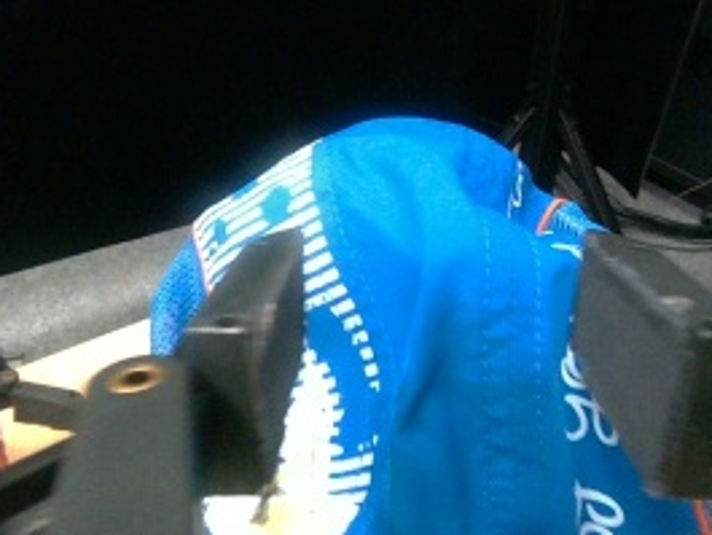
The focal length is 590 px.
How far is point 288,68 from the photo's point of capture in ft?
3.877

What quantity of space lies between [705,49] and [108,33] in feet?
3.946

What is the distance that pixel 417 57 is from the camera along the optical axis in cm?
128.9

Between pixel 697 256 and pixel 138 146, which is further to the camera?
pixel 697 256

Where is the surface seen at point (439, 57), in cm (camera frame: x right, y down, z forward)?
(19.1, -47.9, 131.0)

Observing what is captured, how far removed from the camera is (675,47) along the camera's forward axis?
3.892ft

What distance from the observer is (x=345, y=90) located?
4.164ft

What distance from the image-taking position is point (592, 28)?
1335mm

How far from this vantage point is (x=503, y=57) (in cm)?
138.4

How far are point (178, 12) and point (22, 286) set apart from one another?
31.53 inches

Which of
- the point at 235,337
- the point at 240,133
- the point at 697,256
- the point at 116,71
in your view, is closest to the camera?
the point at 235,337

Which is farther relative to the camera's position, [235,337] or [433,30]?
[433,30]

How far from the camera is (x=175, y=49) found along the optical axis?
1.069 metres

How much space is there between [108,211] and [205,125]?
10.67 inches

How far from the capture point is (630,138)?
138.4 cm

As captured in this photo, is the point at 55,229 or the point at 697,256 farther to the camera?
the point at 697,256

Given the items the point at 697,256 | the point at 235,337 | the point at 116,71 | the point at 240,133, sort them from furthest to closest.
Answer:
the point at 697,256
the point at 240,133
the point at 116,71
the point at 235,337

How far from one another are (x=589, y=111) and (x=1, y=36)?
1268mm

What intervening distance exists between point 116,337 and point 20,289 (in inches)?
44.31

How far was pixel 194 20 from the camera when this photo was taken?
1046 mm

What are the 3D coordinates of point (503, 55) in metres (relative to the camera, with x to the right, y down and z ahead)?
(0.357, -0.512, 1.376)

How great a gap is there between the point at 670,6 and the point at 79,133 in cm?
119.9

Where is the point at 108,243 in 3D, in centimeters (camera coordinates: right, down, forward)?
(-52.9, -5.3, 127.6)
